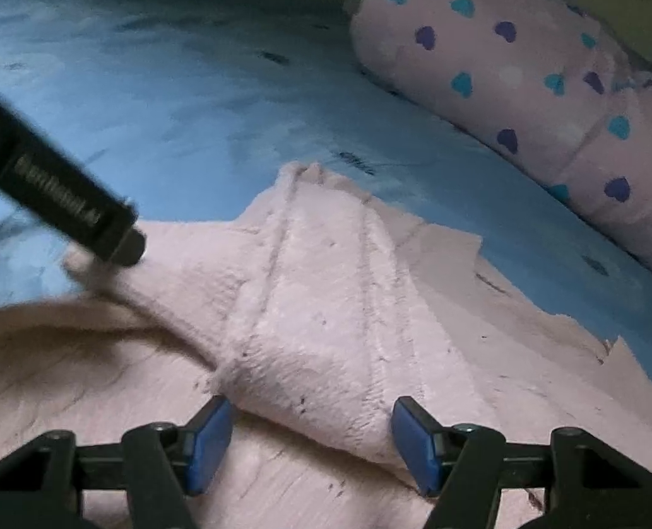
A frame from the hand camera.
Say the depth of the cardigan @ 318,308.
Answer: 16.8 centimeters
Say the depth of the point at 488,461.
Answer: 7.9 centimeters
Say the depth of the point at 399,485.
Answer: 17.9 centimeters
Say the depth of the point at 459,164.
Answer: 62.3 centimeters
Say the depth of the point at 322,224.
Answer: 20.9 centimeters
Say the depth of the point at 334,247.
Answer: 19.9 centimeters
